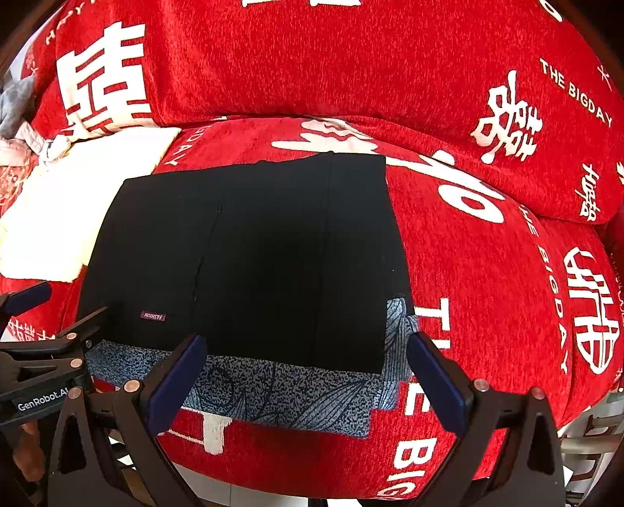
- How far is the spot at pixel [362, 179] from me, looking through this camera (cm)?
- Looks like 16.9 cm.
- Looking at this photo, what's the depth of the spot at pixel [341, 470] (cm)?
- The spot at pixel [341, 470] sits about 14.8 cm away.
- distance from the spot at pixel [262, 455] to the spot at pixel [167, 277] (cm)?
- Roughly 16.3 cm in a straight line.
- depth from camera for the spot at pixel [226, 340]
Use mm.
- Close to 131 mm.
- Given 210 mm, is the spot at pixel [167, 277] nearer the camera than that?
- Yes.
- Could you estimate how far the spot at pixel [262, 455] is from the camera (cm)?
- Depth: 15.4 cm.
